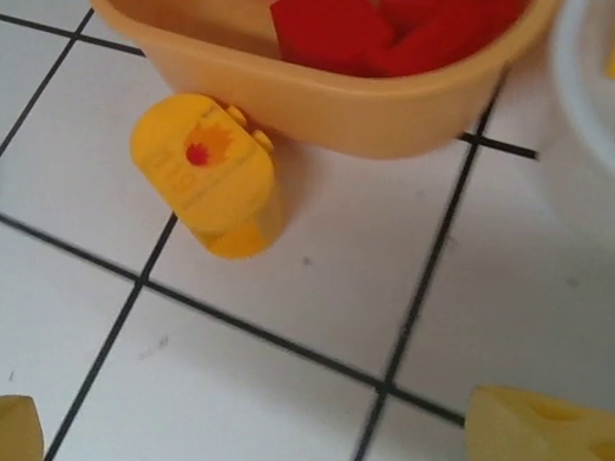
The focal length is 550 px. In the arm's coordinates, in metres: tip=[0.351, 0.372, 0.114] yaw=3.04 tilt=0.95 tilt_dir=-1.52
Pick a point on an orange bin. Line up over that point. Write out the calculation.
Orange bin: at (158, 4)
Spot straight below the gripper: (315, 457)
Offset right in the picture ≈ -0.051 m
Offset up in the picture ≈ 0.184 m
Picture right, in the arm's axes = (cos(yaw), sin(yaw)) = (cos(3.04), sin(3.04)) = (-0.995, 0.101)
Picture up, in the arm's axes = (-sin(yaw), cos(yaw)) = (-0.101, -0.995)
Move = offset right * picture right + offset up * picture up = -0.051 * (-0.995, 0.101) + 0.184 * (-0.101, -0.995) = (0.032, -0.188) m
Goal = tip + move = (0.351, 0.372) + (0.032, -0.188) = (0.383, 0.184) m
Distance to move = sqrt(0.032^2 + (-0.188)^2) = 0.191 m
Lined up before moving (within 0.02 m)? 0.191 >= 0.02, so no
